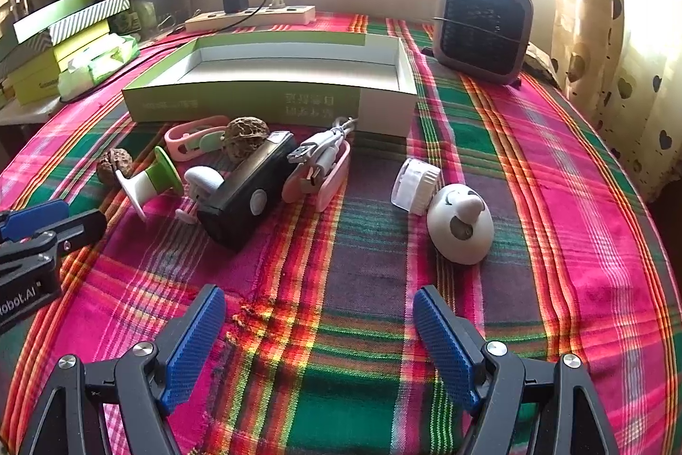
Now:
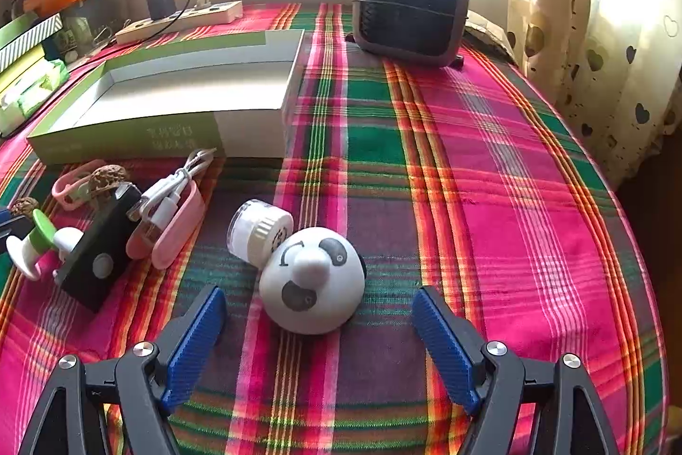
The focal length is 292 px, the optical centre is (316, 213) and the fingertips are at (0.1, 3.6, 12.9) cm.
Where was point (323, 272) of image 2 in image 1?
[478, 211]
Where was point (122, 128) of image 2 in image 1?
[254, 89]
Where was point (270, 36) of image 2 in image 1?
[370, 39]
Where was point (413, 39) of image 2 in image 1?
[485, 58]
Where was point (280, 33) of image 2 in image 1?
[378, 38]
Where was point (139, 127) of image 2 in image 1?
[276, 90]
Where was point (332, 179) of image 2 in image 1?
[448, 158]
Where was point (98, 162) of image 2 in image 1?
[219, 118]
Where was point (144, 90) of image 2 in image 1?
[242, 69]
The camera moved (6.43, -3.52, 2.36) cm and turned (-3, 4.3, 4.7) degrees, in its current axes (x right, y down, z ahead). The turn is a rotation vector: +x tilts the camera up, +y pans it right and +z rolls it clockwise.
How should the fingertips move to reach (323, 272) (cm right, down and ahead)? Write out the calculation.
In image 1: (478, 211)
Lens distortion: too large to triangulate
Depth by eye ≈ 10.4 cm
Right of the camera = (x − centre x) × depth ÷ focal length = (323 − 316) × 10.4 ÷ 292 = 0.2 cm
Down from the camera = (y − centre y) × depth ÷ focal length = (272 − 213) × 10.4 ÷ 292 = 2.1 cm
From the fingertips = (right, down, depth) − fingertips = (0.2, 2.1, 10.4) − (0.1, 3.6, 12.9) = (0.1, -1.5, -2.5) cm
Between the fingers? no
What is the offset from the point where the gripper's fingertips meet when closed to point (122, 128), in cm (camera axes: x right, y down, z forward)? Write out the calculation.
In image 1: (254, 89)
Lens distortion: too large to triangulate
Depth by eye ≈ 15.2 cm
Right of the camera ≈ -12.5 cm
Down from the camera ≈ -5.4 cm
From the fingertips = (right, down, depth) − fingertips = (-12.5, -5.4, 15.2) − (0.1, 3.6, 12.9) = (-12.6, -9.0, 2.3) cm
Between the fingers? no
